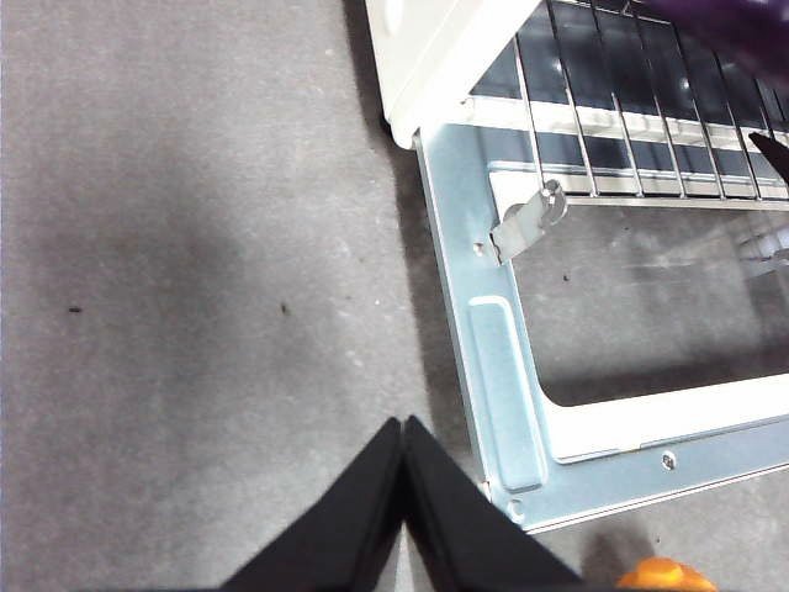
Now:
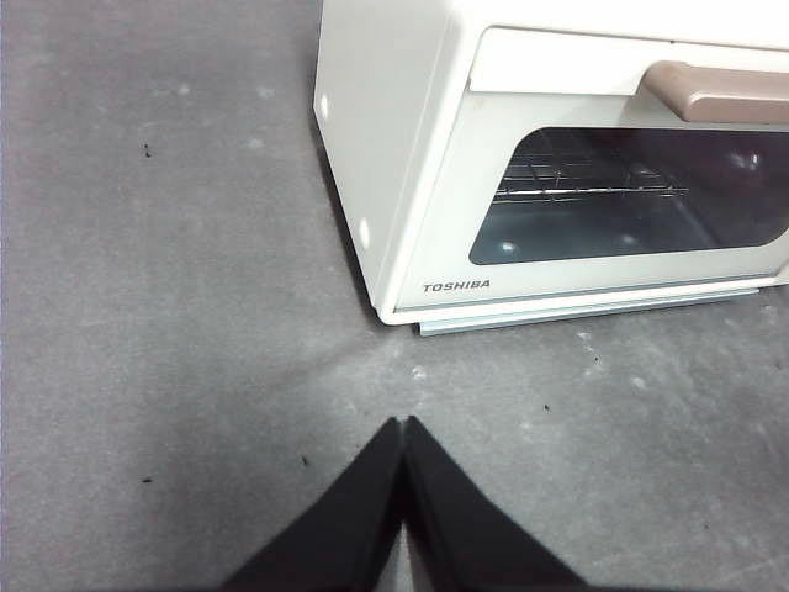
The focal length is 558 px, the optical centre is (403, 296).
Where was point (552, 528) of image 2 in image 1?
hidden
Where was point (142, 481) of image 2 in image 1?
[68, 310]
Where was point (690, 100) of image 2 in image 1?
out of view
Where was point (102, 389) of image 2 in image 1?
[7, 174]
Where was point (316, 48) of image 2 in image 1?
out of view
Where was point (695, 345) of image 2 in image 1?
[726, 228]
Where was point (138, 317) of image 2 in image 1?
[57, 75]
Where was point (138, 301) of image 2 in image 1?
[57, 50]
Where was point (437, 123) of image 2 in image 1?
out of view
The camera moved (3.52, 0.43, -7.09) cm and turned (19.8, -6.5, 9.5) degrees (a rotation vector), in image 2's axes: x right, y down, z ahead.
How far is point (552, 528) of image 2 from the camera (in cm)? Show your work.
In image 1: hidden, so can't triangulate
Depth by eye ≈ 29.3 cm
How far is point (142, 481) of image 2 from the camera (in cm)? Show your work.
In image 1: (68, 310)
Lens distortion: small
Without the rotation = (68, 310) rotated by (-19.8, 6.5, -9.5) degrees = (148, 559)
Shift in y = 559 - 481 = 78 px
Pixels from centre = 559 - 296 = 263 px
Depth = (focal length * move down - pixels from centre * move ahead) / shift = (558 * 0.43 - 263 * (-7.09)) / 78 = (239.94 - (-1864.67)) / 78 = 2104.61 / 78 = 27.0 cm
